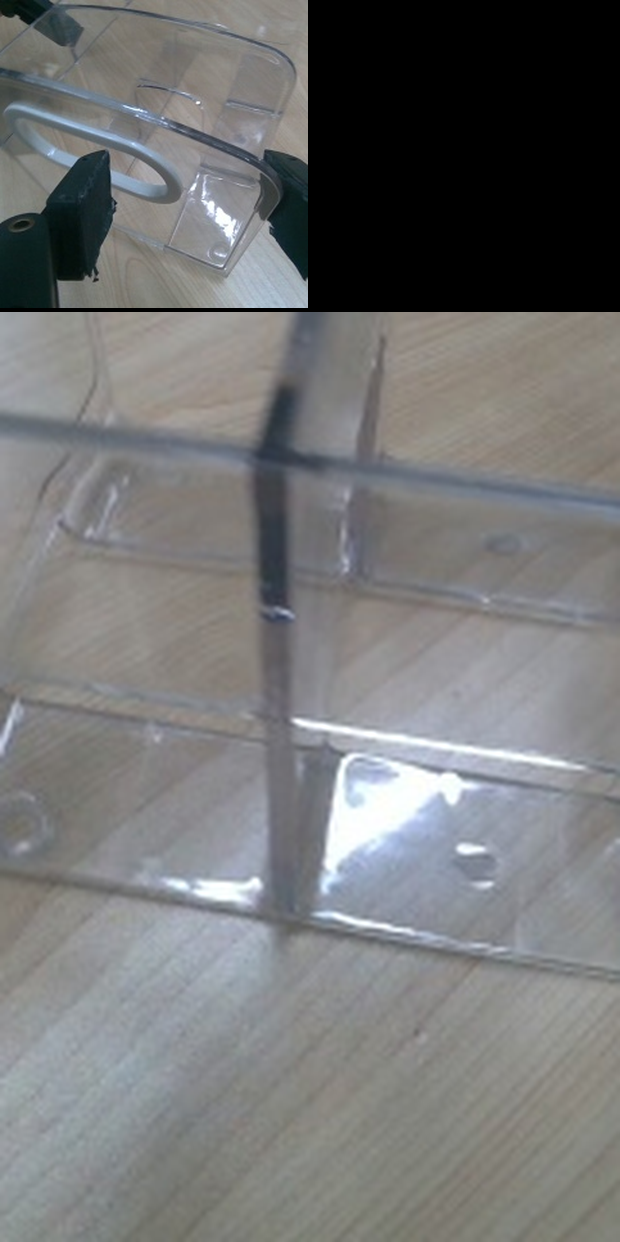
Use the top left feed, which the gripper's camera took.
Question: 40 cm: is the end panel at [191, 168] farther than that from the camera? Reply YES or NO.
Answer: NO

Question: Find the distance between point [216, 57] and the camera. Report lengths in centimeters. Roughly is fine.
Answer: roughly 32 cm

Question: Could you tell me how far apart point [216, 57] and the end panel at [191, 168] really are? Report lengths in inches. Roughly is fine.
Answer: roughly 6 in

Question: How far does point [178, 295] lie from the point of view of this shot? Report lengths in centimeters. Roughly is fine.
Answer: roughly 18 cm

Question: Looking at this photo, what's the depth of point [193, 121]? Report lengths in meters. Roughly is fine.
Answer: roughly 0.27 m

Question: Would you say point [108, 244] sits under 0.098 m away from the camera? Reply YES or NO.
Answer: NO

